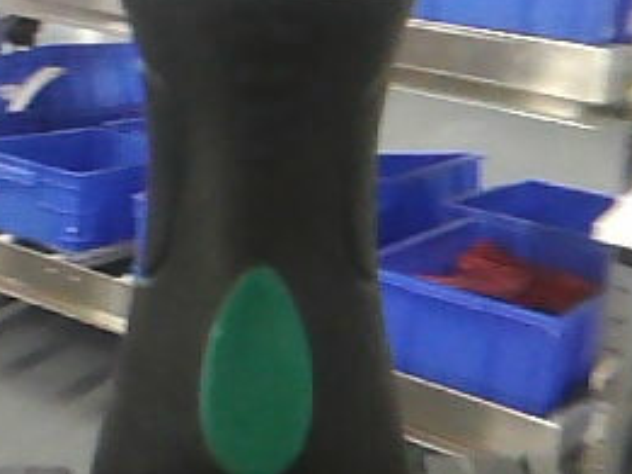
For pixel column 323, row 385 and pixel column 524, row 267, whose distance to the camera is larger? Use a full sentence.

Given pixel column 323, row 385 and pixel column 524, row 267, the farther one from the lens is pixel column 524, row 267.

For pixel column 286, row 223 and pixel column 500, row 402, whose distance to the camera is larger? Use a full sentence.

Given pixel column 286, row 223 and pixel column 500, row 402, the farther one from the lens is pixel column 500, row 402.

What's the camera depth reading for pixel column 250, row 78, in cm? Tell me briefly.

The depth at pixel column 250, row 78 is 10.2 centimeters.

